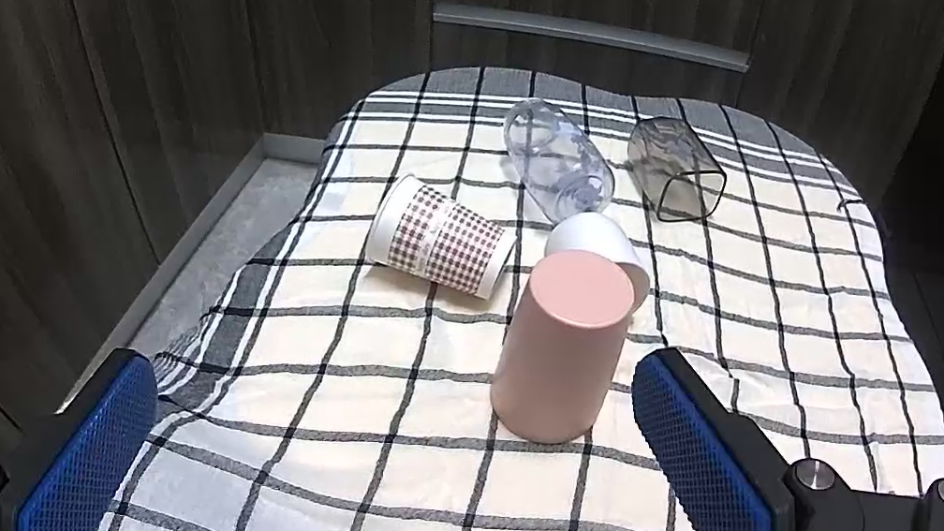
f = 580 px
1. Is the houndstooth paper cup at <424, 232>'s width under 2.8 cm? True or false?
false
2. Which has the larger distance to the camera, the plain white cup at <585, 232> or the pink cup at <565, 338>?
I think the plain white cup.
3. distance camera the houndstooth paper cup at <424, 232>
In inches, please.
Close to 15.5 in.
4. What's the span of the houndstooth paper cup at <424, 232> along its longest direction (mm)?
around 94 mm
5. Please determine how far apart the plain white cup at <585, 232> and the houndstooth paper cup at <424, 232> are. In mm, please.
Roughly 112 mm.
